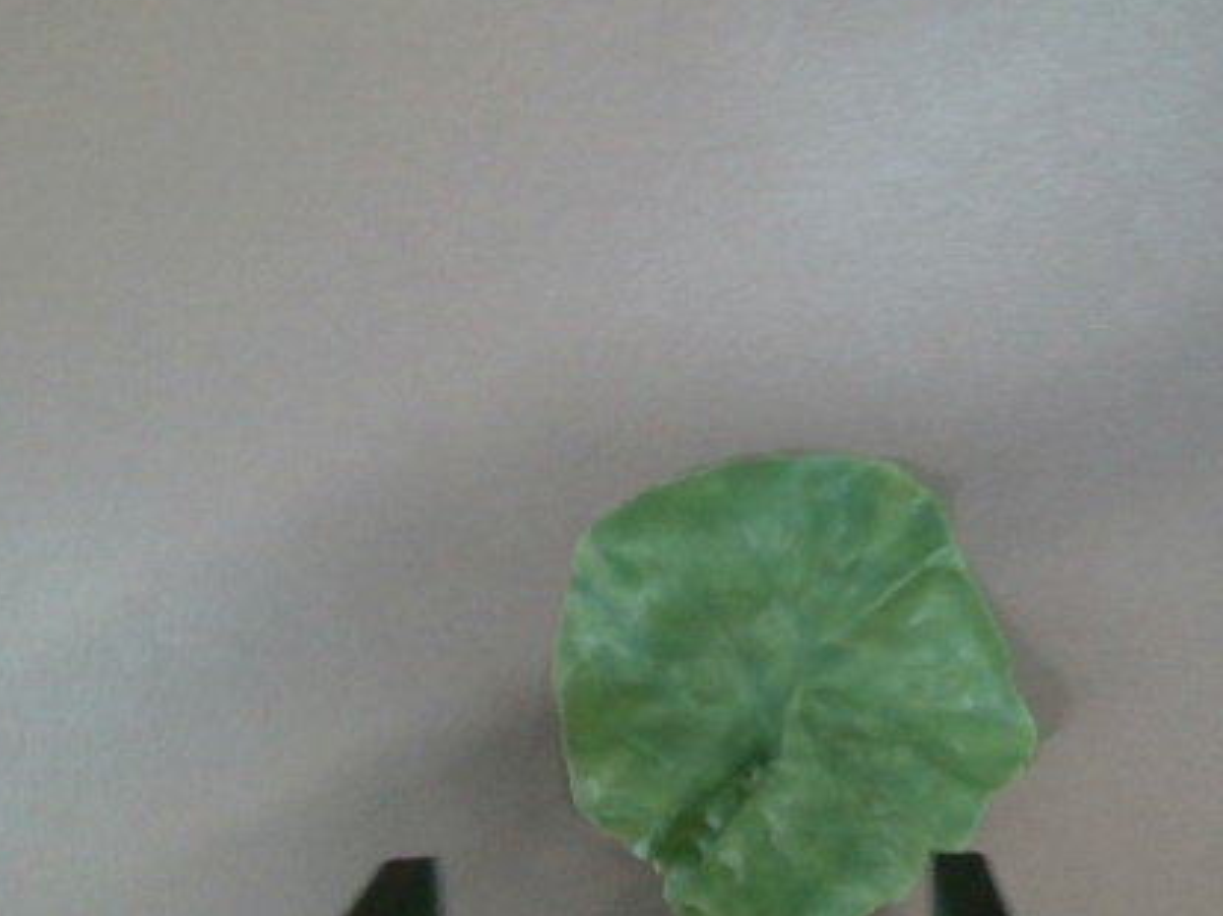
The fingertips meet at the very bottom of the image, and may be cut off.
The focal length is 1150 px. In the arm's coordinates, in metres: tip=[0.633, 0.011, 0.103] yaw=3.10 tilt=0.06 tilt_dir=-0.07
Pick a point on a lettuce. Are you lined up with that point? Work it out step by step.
Lettuce: at (793, 710)
Where the gripper would land: (740, 679)
Error right in the picture ≈ 0.012 m
Error up in the picture ≈ -0.006 m
Picture right, in the arm's axes = (cos(yaw), sin(yaw)) = (cos(3.10), sin(3.10)) = (-0.999, 0.042)
Picture up, in the arm's axes = (-sin(yaw), cos(yaw)) = (-0.042, -0.999)
Move = error right × picture right + error up × picture up = 0.012 × (-0.999, 0.042) + (-0.006) × (-0.042, -0.999) = (-0.012, 0.006) m
Target = tip + move = (0.633, 0.011) + (-0.012, 0.006) = (0.621, 0.017) m
Distance to move = √((-0.012)² + 0.006²) = 0.013 m
Lined up (within 0.02 m)? 0.013 < 0.02, so yes
